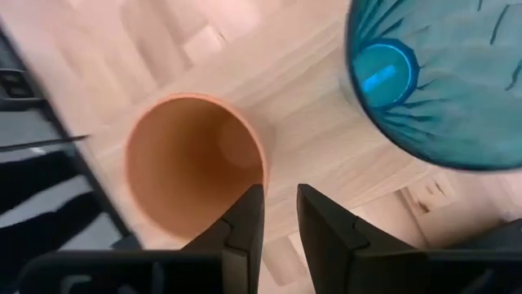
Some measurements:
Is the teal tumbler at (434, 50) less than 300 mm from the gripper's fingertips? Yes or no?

Yes.

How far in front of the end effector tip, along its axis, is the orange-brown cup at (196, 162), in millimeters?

109 mm.

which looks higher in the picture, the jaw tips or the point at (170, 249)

The jaw tips.

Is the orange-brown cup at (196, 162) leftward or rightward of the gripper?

Left.

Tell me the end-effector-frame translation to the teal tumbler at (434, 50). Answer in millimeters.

Right: 137 mm, up: 56 mm, forward: 142 mm.

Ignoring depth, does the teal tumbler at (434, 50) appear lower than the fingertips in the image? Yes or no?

No.

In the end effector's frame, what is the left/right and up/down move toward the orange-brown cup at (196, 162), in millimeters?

Left: 64 mm, down: 33 mm.

